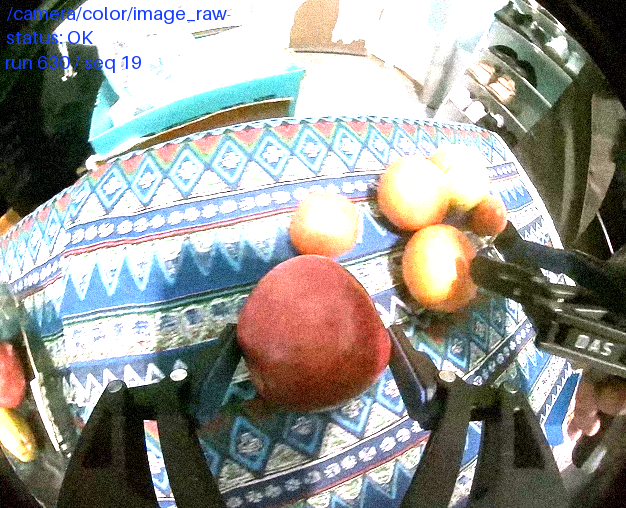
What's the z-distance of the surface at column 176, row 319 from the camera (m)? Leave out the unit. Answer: 0.134
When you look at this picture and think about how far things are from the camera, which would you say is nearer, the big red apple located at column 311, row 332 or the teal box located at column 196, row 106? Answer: big red apple
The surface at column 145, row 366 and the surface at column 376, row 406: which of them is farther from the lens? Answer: surface at column 376, row 406
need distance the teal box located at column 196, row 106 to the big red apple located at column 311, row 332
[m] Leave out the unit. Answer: 0.346
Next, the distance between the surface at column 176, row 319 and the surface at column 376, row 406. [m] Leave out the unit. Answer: 0.149
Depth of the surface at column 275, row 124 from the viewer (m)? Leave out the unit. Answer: 0.192
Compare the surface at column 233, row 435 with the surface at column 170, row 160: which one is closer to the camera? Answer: surface at column 233, row 435
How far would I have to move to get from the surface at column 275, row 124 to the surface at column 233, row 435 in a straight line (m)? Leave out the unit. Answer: 0.248
